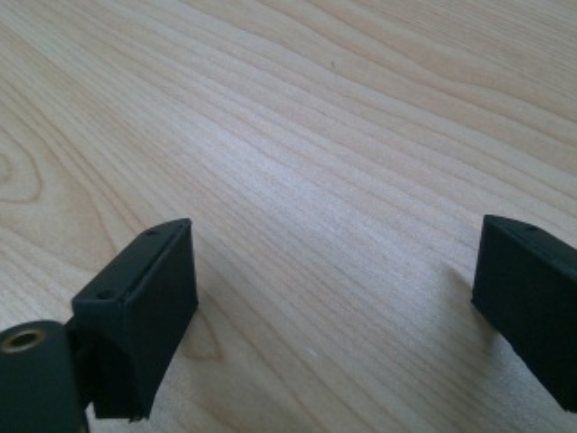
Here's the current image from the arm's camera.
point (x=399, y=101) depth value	14.0 centimeters
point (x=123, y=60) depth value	15.5 centimeters
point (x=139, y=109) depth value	14.2 centimeters
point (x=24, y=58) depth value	15.7 centimeters
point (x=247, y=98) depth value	14.3 centimeters
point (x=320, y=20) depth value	16.4 centimeters
